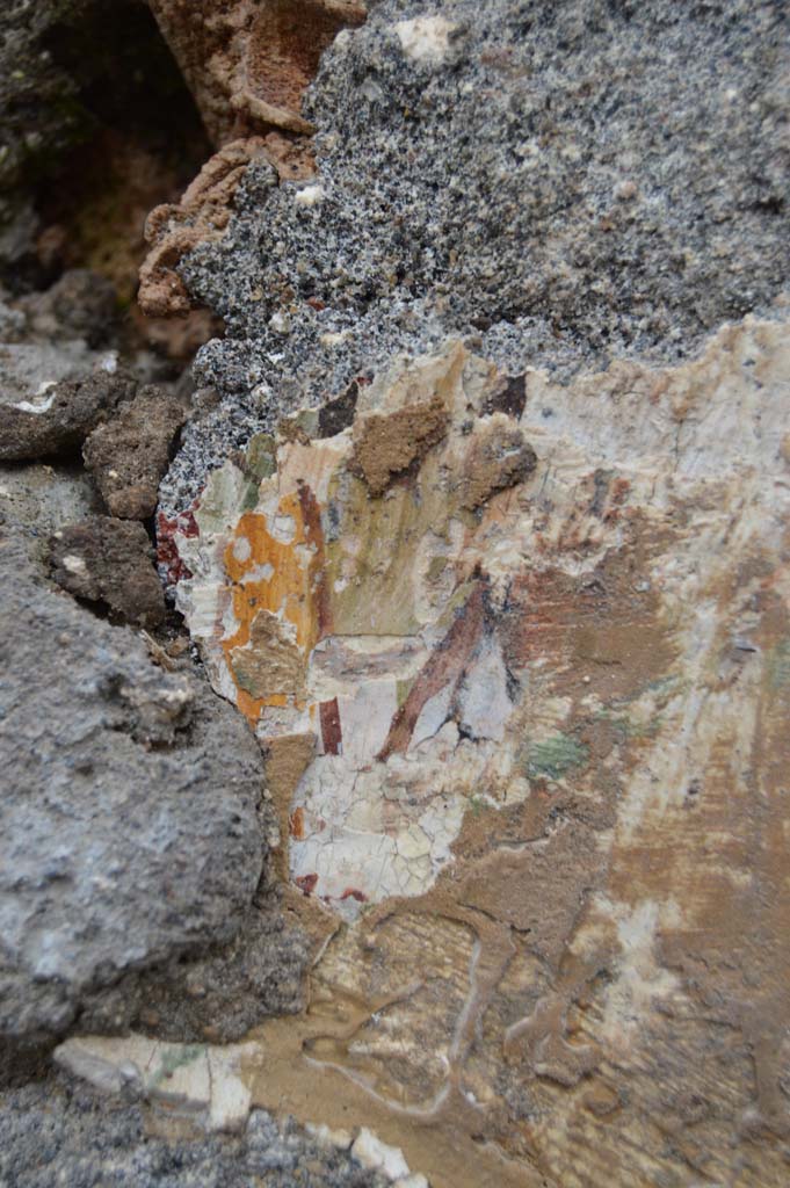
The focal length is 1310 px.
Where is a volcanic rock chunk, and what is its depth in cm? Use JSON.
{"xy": [135, 451], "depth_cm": 35.5}
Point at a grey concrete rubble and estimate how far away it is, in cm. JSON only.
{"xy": [109, 567], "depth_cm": 34.6}
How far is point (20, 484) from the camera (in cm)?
35.9
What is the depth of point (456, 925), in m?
0.329
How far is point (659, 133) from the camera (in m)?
0.327
